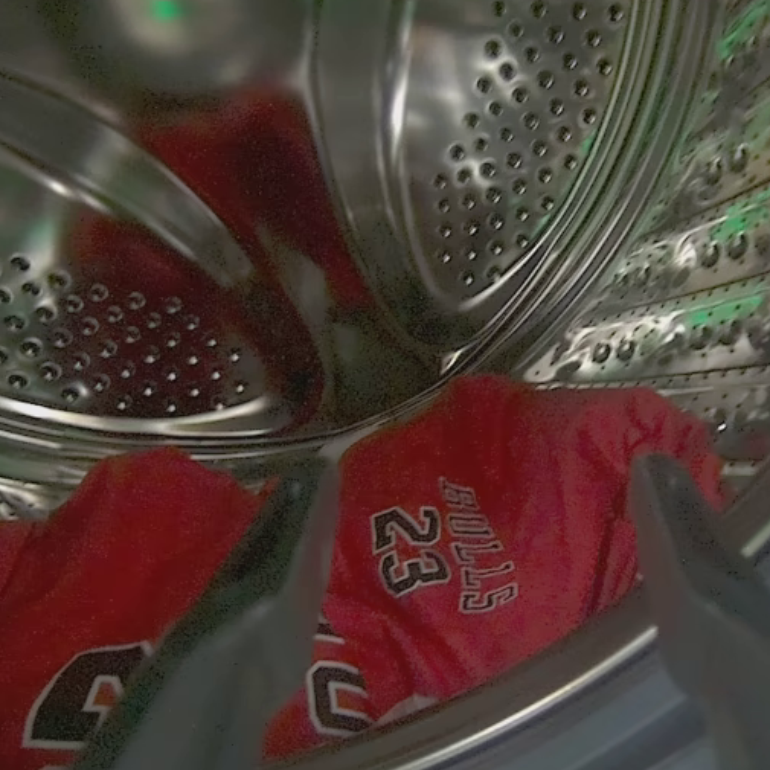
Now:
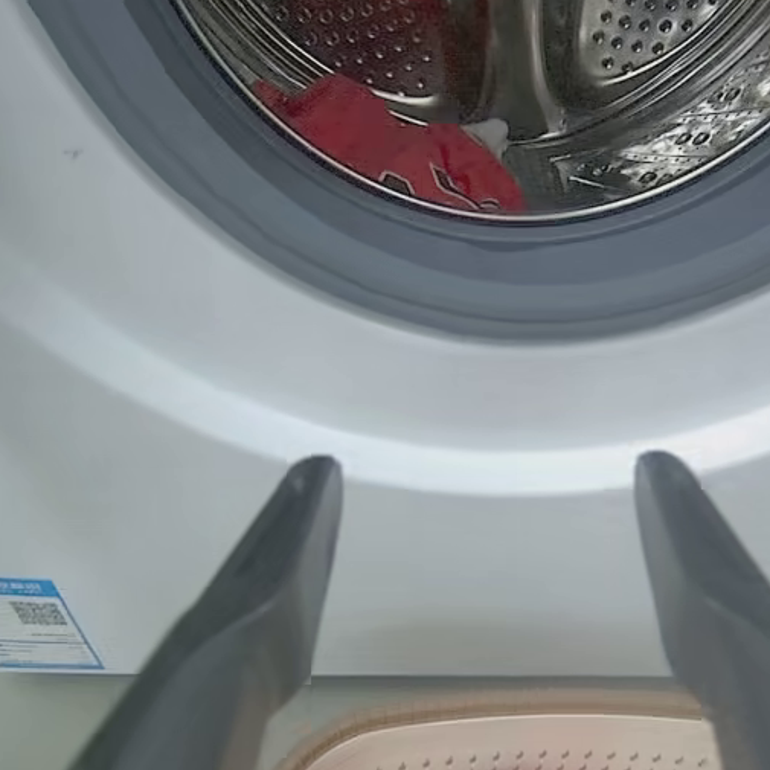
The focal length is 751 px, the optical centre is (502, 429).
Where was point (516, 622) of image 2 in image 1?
out of view
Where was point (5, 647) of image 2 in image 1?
out of view
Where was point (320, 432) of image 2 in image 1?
out of view
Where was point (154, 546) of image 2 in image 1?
out of view
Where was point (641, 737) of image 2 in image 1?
out of view
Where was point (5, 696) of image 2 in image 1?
out of view
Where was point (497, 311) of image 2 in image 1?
out of view
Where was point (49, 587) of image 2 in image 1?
out of view
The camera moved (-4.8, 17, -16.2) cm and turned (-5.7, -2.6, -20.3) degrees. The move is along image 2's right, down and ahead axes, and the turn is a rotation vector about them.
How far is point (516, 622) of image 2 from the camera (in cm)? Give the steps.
Match in image 1: out of view, so can't triangulate
Estimated depth: about 46.0 cm
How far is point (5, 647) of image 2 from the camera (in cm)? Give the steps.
Match in image 1: out of view, so can't triangulate
Estimated depth: about 45.6 cm
